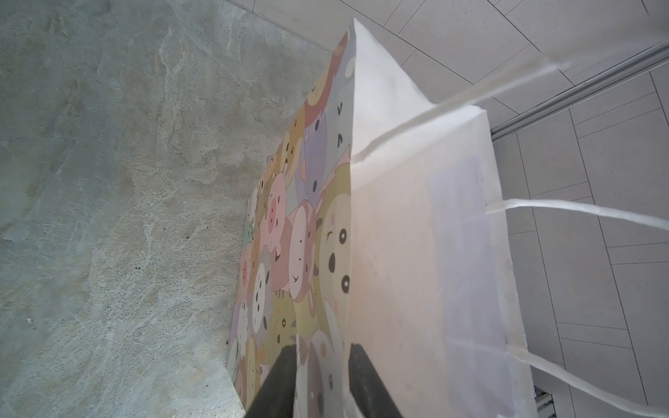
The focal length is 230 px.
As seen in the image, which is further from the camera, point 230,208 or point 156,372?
point 230,208

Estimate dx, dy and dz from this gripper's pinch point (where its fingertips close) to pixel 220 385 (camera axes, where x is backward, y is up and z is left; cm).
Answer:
(-18.4, -13.1, 12.2)

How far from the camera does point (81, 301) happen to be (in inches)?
9.29

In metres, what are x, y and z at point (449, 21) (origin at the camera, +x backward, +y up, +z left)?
(-0.454, 0.365, -0.246)

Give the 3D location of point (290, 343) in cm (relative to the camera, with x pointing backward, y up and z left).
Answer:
(-9.3, -4.5, 1.3)

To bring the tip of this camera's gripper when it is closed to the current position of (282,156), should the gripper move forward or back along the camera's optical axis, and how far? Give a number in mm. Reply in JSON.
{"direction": "forward", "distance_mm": 45}

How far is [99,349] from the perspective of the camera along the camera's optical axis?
0.23 m

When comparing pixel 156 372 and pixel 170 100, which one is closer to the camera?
pixel 156 372

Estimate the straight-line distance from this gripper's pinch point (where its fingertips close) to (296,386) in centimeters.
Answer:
1.7

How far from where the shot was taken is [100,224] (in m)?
0.25

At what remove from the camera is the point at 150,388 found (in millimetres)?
248

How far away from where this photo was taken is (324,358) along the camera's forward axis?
0.237ft

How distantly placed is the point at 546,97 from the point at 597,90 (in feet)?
0.31

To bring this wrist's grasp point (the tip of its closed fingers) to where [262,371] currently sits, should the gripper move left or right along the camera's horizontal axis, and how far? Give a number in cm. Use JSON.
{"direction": "left", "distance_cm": 3.7}

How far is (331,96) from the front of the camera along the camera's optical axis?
0.09 meters

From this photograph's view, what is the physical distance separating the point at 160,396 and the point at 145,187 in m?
0.22

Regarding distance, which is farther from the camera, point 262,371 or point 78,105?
point 78,105

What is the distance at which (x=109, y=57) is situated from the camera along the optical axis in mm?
289

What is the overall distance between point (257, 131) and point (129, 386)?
0.33 m

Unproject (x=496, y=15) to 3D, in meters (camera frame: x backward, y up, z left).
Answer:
(-0.443, 0.368, -0.329)

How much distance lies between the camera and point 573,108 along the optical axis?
637 mm

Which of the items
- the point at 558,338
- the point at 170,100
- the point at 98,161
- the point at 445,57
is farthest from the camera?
the point at 558,338

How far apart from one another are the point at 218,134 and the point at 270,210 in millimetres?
242

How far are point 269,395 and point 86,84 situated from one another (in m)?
0.39

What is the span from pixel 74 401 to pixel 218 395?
130 mm

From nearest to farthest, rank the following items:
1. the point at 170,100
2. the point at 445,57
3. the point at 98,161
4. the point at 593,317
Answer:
the point at 98,161
the point at 170,100
the point at 445,57
the point at 593,317

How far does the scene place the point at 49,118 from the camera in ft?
0.82
